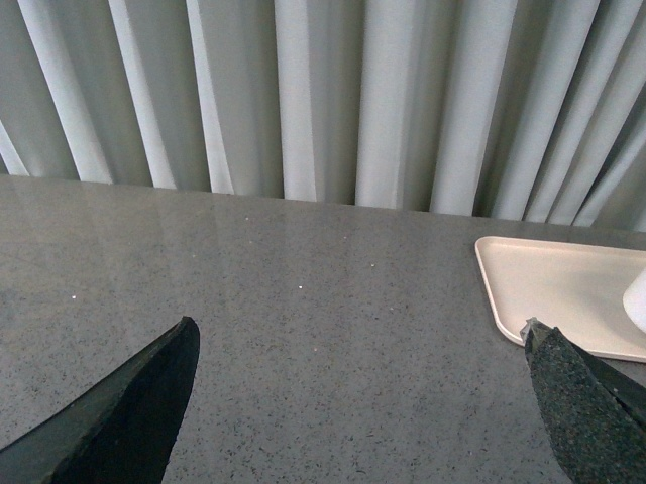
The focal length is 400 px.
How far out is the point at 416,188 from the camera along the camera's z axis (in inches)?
27.57

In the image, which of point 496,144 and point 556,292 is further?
point 496,144

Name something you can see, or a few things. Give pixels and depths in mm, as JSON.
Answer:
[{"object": "whitish pleated curtain", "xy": [324, 100], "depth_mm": 615}]

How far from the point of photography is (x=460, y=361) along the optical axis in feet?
1.331

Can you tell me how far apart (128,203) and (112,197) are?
48 mm

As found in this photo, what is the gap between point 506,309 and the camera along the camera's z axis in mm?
475

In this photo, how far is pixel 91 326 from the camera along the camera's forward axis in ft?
1.438

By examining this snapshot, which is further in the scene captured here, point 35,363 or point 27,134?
point 27,134

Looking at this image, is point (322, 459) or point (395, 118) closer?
point (322, 459)

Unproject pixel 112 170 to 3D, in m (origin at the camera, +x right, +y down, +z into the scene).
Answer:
(-0.405, -0.150, 0.773)

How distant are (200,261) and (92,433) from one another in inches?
19.89

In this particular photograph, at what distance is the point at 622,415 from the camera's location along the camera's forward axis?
0.232 ft

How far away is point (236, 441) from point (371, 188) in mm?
471

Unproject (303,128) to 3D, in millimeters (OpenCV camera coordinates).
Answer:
(-30, -189, 634)

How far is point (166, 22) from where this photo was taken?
601mm

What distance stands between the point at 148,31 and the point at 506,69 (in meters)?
0.523

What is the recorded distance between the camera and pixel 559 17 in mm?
502

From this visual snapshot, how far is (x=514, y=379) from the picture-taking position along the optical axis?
0.387 m
